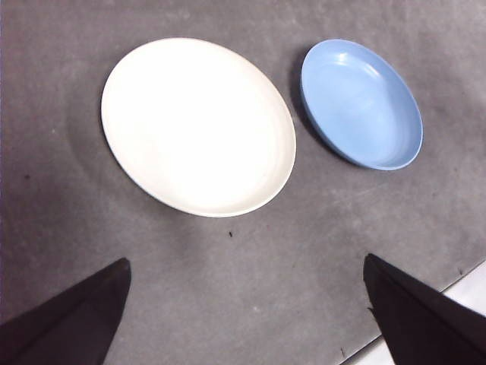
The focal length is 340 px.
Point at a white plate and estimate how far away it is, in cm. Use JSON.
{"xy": [198, 125], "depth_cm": 37.0}
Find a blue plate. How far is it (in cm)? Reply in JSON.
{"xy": [361, 103], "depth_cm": 49.6}
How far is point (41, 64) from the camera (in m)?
0.33
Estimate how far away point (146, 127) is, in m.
0.34
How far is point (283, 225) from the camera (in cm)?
37.1
